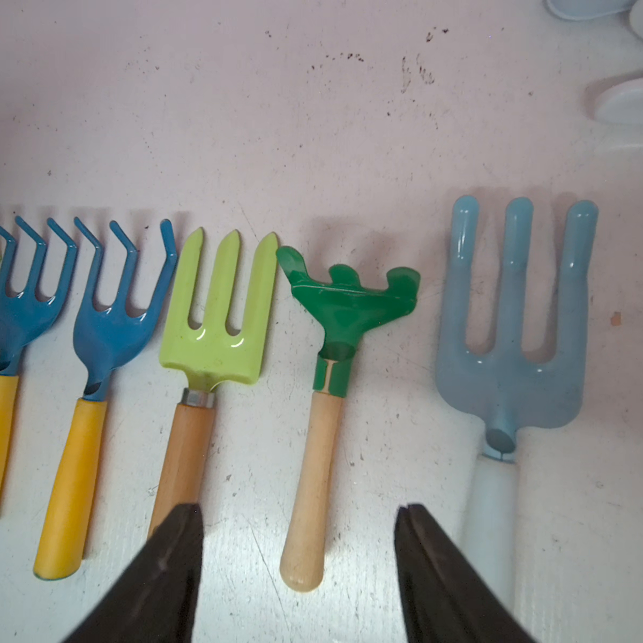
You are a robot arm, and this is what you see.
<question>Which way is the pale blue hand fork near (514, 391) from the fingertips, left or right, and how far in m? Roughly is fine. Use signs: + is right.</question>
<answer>0.10</answer>
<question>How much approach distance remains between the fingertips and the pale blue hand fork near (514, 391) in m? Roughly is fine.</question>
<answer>0.08</answer>
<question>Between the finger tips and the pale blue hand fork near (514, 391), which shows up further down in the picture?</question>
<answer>the finger tips</answer>
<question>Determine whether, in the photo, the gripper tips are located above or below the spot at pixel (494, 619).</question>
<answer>above</answer>
